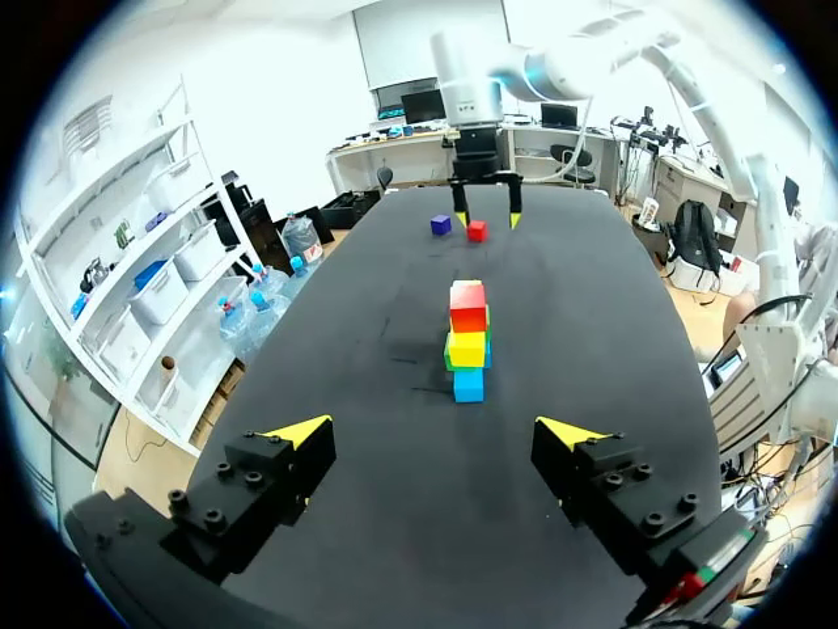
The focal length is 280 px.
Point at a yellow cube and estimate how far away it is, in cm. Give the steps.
Pixel: (466, 346)
Edge pixels: (448, 349), (485, 349)
Size in the image = 485 - 448 = 37 px
Physical size ~ 3.3 cm
Distance from the camera = focal length * physical size / size in the image = 280 * 3.3 / 37 = 25.0 cm
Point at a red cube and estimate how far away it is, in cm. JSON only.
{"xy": [478, 229], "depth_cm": 50.9}
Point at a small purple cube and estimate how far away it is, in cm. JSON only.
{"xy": [440, 223], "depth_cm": 54.1}
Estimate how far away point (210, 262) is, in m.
1.12
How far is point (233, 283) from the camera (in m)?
1.39
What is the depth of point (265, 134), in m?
1.69
